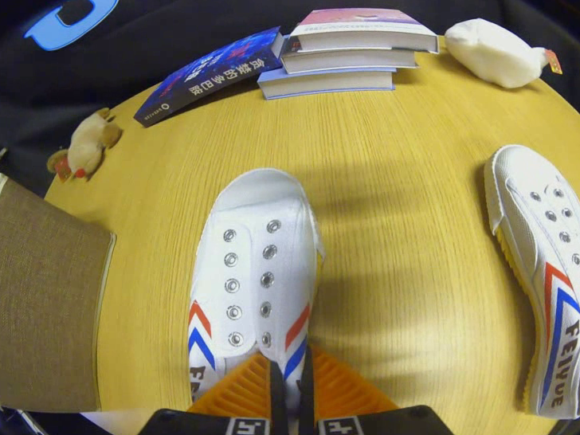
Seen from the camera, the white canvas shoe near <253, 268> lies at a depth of 6 in.
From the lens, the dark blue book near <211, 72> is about 12 in away.
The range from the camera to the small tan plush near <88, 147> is 15 in.
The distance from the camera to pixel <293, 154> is 10 in.
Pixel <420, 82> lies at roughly 10 in from the camera.
